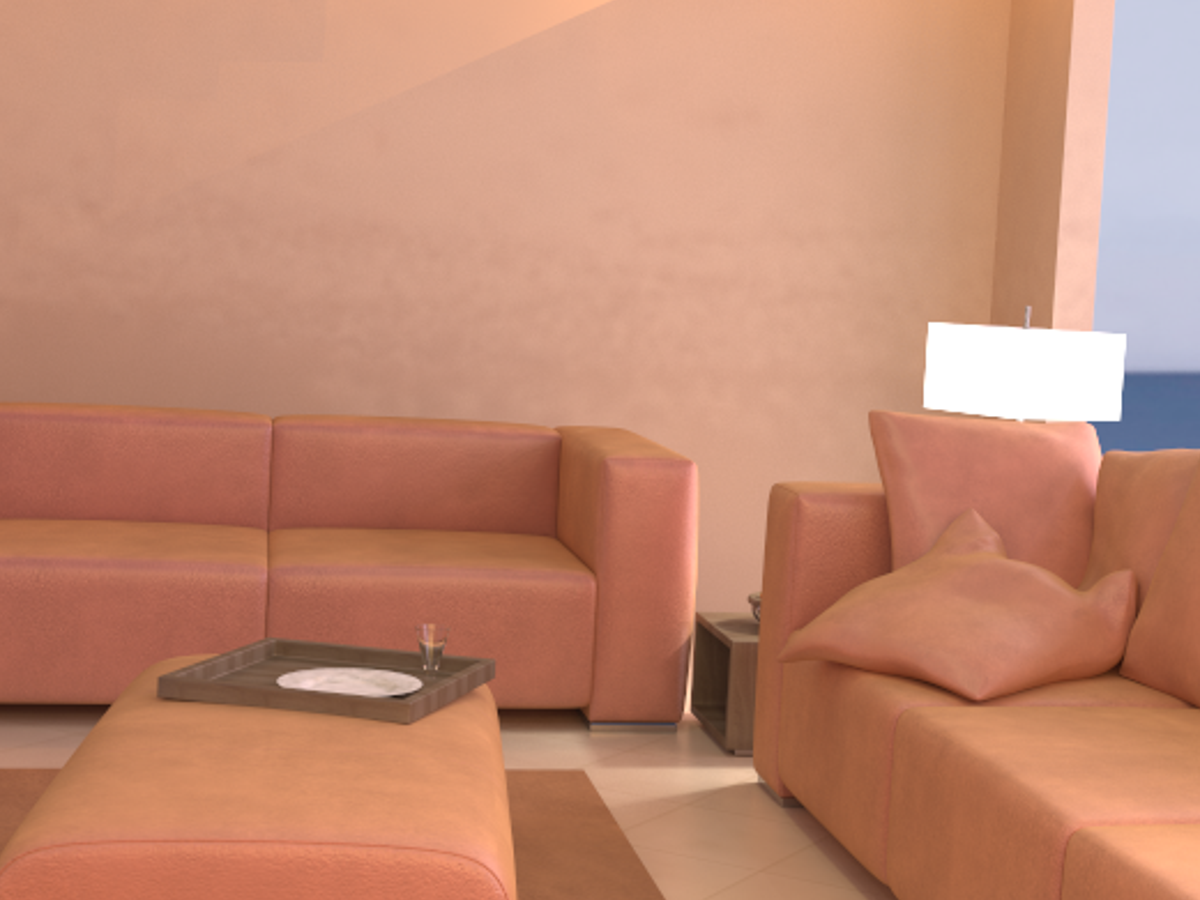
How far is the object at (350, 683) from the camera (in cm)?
342.6
